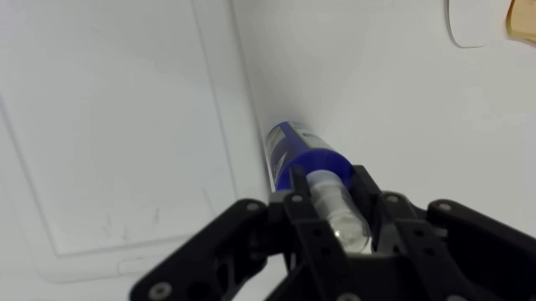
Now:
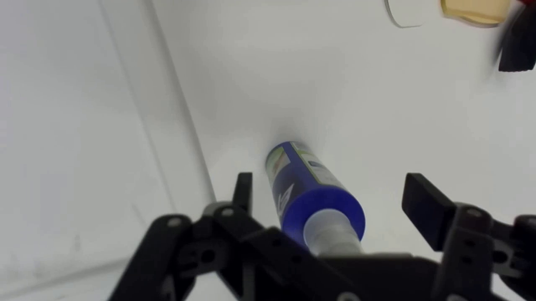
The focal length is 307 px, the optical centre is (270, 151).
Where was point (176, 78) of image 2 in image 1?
[249, 86]
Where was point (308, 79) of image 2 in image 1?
[363, 92]
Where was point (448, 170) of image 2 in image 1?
[503, 192]
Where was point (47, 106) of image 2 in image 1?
[148, 102]
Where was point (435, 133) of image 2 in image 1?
[490, 153]
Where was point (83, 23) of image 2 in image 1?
[182, 38]
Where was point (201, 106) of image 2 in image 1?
[262, 111]
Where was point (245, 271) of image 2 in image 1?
on the gripper
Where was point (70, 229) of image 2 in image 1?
[152, 203]
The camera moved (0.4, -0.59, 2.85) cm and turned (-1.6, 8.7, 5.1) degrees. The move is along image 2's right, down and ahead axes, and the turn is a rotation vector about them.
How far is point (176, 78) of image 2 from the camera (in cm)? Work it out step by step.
In image 1: (249, 86)
Lens distortion: small
With the camera's turn undone = (249, 86) rotated by (1.6, -8.7, -5.1) degrees = (195, 80)
Shift in x = 195 - 176 = 19 px
Pixels from centre = 195 - 270 = -75 px
Depth = (focal length * move right - pixels from centre * move ahead) / shift = (307 * 0.4 - (-75) * 2.85) / 19 = (122.8 - (-213.75)) / 19 = 336.55 / 19 = 17.7 cm
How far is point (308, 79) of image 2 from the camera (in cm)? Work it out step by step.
In image 1: (363, 92)
Lens distortion: small
With the camera's turn undone = (363, 92) rotated by (1.6, -8.7, -5.1) degrees = (309, 79)
Shift in x = 309 - 308 = 1 px, too small to triangulate
Depth: about 29.8 cm
